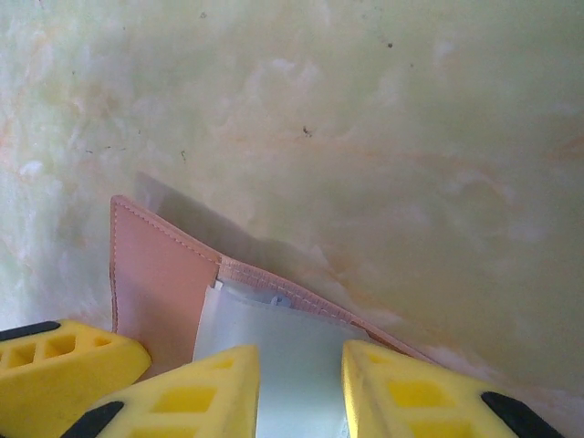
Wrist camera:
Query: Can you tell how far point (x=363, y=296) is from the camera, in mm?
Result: 96
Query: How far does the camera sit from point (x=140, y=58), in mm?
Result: 141
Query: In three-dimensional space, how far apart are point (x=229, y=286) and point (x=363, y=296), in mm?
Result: 47
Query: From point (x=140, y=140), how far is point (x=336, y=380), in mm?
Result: 117
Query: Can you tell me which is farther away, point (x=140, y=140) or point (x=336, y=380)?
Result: point (x=140, y=140)
